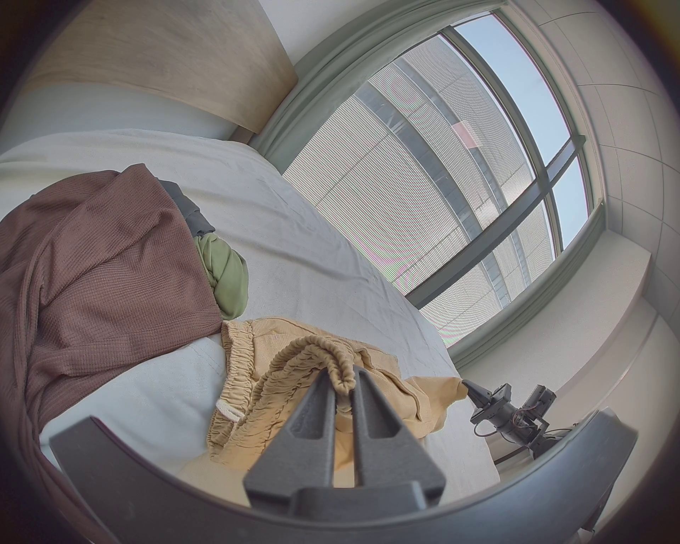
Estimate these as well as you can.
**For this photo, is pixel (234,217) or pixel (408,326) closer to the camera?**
pixel (234,217)

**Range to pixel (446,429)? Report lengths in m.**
0.418 m

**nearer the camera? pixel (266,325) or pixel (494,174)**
pixel (266,325)

